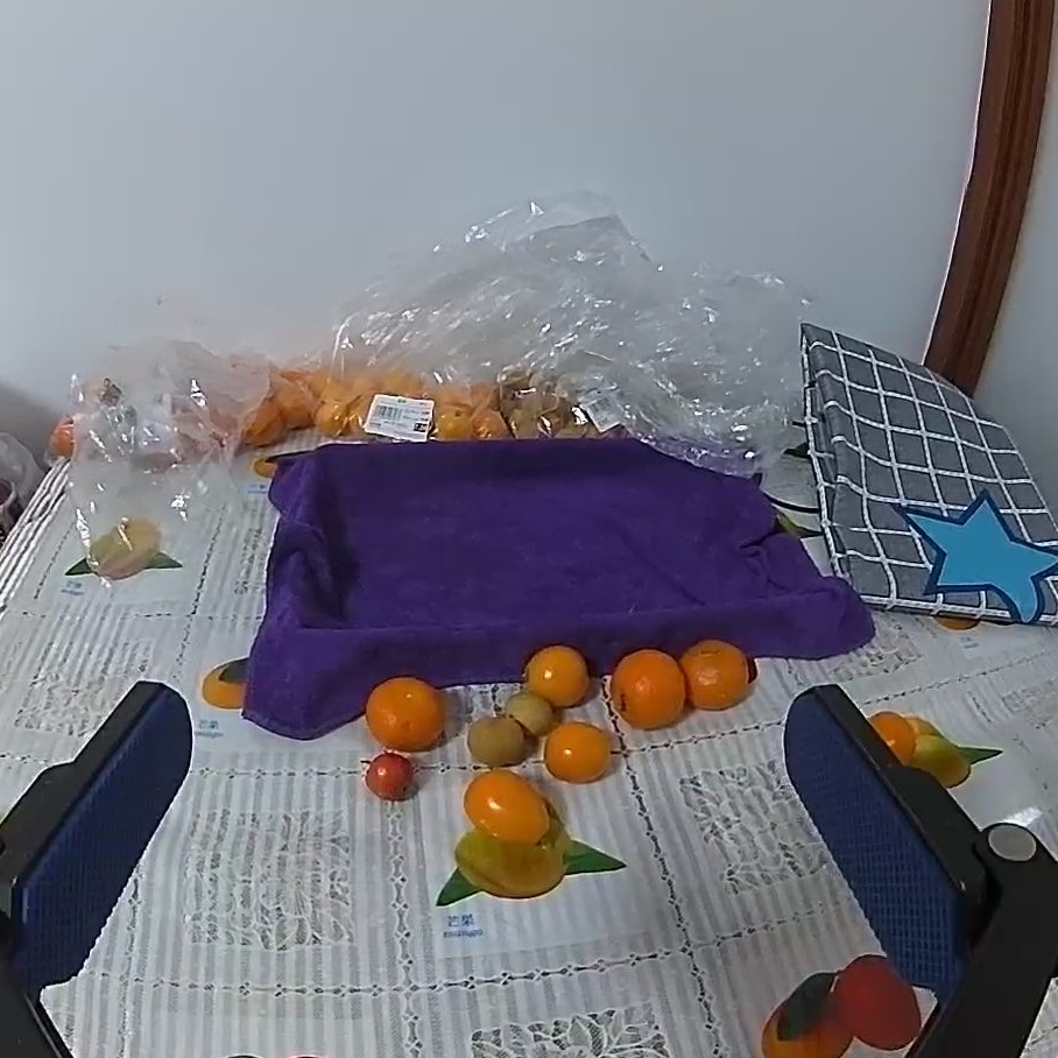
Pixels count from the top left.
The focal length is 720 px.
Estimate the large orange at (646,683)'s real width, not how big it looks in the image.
Roughly 1.6 in

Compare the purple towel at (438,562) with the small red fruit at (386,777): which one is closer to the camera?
The small red fruit

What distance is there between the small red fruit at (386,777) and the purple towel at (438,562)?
Roughly 7.2 in

